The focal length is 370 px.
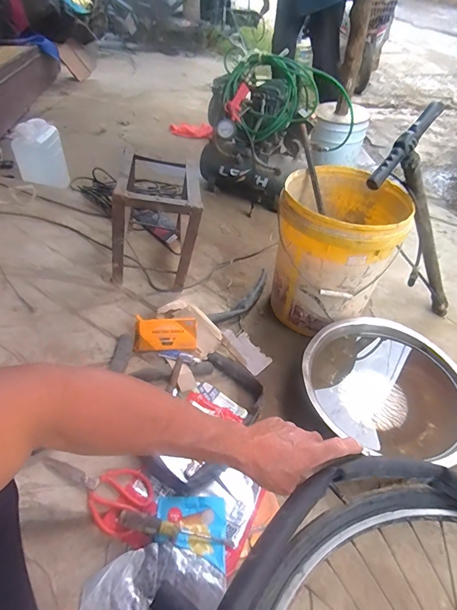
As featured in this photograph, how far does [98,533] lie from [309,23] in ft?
8.941

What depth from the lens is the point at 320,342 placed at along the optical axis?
2.904 feet

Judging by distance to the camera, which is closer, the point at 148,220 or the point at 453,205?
the point at 148,220

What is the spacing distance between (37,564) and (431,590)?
0.642 meters

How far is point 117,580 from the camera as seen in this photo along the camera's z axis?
0.579m

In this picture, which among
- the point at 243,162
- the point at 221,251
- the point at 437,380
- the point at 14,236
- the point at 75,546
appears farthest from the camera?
the point at 243,162

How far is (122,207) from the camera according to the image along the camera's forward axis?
0.879 meters

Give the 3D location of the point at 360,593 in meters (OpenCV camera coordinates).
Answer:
(0.220, 0.478, 0.610)

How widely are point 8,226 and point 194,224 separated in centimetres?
60.1

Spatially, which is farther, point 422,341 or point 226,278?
point 226,278

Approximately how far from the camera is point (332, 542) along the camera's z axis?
0.475 metres

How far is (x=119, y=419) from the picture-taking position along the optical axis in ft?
1.122

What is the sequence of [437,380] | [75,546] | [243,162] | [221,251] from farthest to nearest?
[243,162], [221,251], [437,380], [75,546]

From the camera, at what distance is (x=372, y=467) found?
478mm

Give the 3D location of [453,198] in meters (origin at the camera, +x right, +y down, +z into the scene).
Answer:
(1.287, -0.608, 2.100)

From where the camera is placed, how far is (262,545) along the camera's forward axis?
0.413m

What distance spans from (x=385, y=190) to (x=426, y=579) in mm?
851

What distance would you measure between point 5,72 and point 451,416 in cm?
236.8

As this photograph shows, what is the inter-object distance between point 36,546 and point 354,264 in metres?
0.809

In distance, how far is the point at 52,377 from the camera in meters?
0.321

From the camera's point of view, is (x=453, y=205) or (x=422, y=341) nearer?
(x=422, y=341)

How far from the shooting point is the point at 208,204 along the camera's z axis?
4.945 ft

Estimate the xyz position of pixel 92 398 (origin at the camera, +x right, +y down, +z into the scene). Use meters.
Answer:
(-0.120, 0.083, 0.325)
